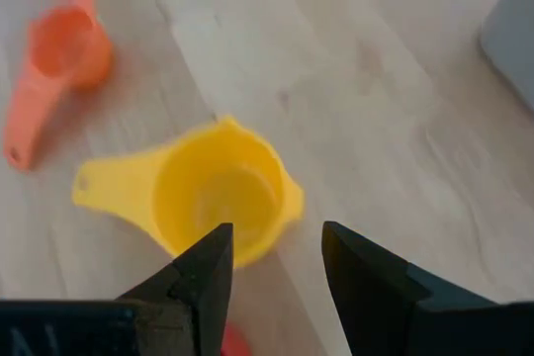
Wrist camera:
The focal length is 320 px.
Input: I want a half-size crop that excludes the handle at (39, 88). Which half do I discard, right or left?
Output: left
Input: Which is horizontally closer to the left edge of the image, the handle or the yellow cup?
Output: the handle
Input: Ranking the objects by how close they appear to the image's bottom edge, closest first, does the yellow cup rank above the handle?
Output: yes
